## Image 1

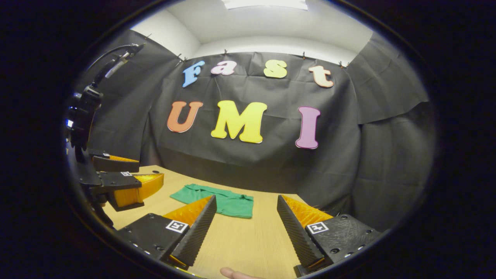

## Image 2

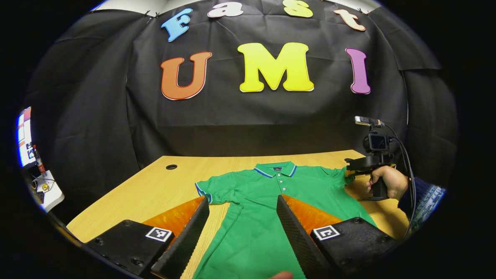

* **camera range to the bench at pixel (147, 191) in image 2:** 31.6 centimetres
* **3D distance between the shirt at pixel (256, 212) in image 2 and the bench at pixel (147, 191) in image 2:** 35.0 centimetres
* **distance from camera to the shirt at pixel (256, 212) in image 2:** 27.3 centimetres
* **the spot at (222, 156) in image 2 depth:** 64.8 centimetres
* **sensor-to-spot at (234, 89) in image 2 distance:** 54.7 centimetres
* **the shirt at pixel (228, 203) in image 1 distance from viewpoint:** 53.2 centimetres
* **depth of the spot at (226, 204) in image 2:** 30.8 centimetres
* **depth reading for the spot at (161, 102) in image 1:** 88.4 centimetres
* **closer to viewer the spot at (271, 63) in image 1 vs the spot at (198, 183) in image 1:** the spot at (198, 183) in image 1
